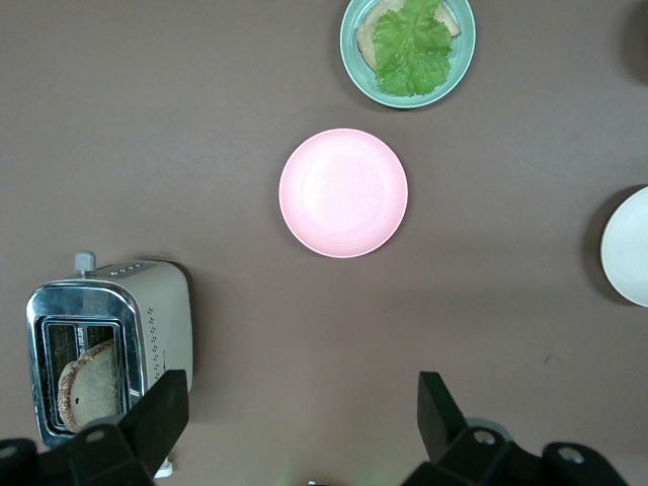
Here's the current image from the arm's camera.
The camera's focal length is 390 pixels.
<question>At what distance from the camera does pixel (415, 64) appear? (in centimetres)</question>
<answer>57.6 cm.</answer>
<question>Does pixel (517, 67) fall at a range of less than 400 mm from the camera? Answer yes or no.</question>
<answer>No.</answer>
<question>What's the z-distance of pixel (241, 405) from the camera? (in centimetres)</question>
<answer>69.1 cm.</answer>
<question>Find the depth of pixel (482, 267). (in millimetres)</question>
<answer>637 mm.</answer>
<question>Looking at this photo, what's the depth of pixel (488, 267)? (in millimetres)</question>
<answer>637 mm.</answer>
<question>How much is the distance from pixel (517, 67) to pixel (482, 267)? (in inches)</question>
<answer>12.3 in.</answer>
